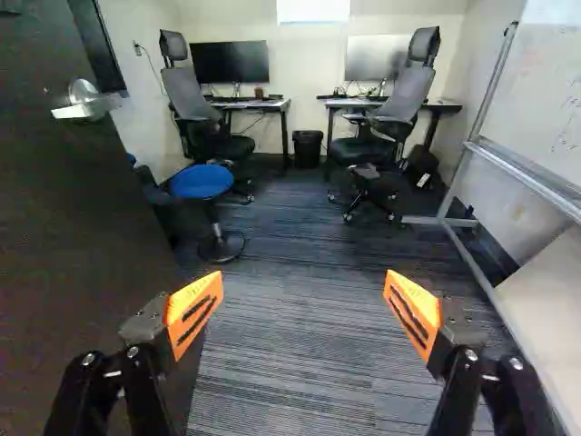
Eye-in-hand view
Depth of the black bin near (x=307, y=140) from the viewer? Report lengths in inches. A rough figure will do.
99 in.
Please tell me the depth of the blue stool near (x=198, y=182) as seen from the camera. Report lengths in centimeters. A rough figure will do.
Roughly 115 cm from the viewpoint.
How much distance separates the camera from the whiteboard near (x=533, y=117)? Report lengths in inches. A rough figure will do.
Close to 35 in.
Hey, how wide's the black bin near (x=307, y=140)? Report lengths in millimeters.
Roughly 306 mm.
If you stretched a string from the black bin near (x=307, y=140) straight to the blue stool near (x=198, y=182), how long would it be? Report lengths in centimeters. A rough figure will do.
Just about 169 cm.
